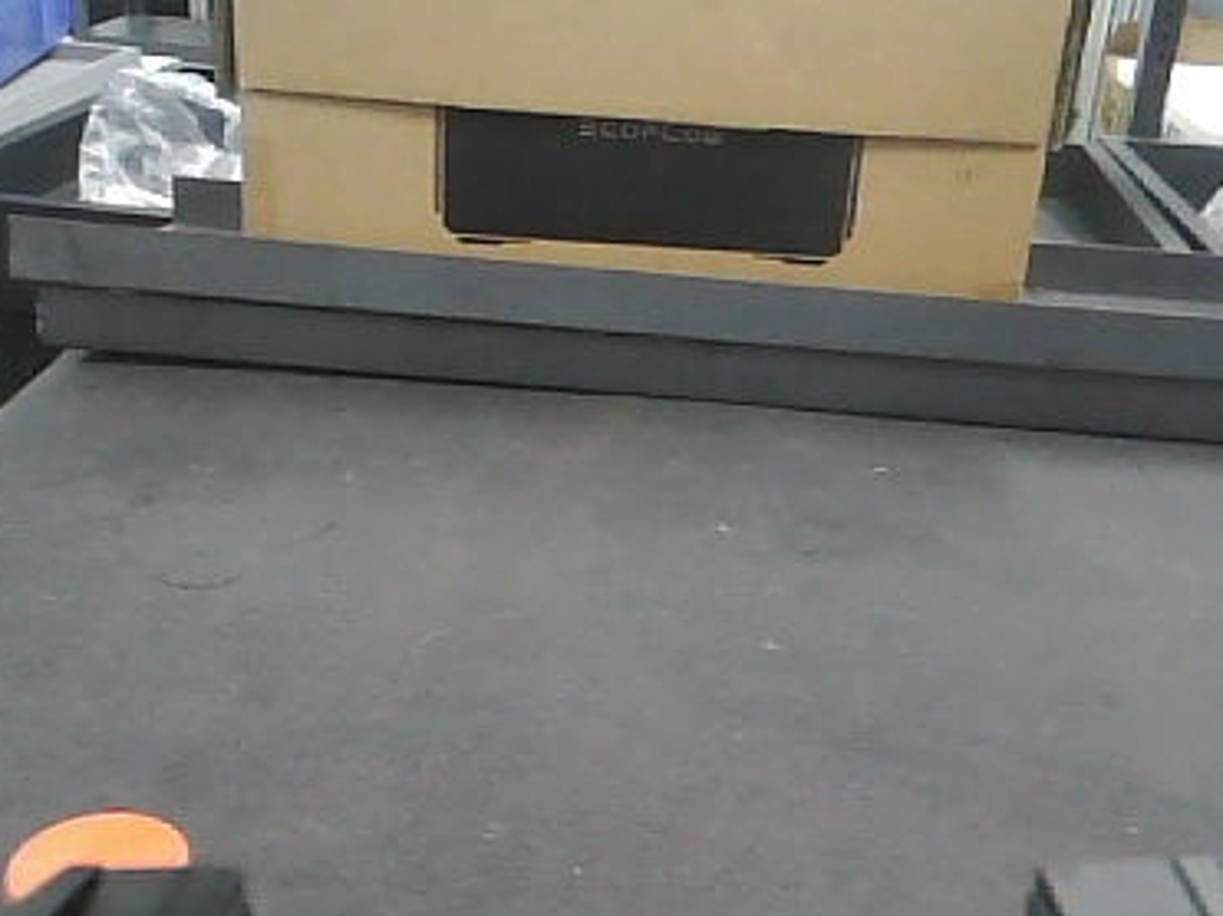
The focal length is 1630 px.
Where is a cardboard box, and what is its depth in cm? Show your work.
Position in the image: (542, 51)
Endpoints: (238, 24), (1053, 91)
Apparent size = sqrt((1053 - 238)^2 + (91 - 24)^2) = 818 px
Real size ≈ 44.8 cm
Distance from the camera = focal length * real size / apparent size = 1630 * 44.8 / 818 = 89.3 cm
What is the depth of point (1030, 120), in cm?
91.2
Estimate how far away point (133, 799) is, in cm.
57.7
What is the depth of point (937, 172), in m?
0.927
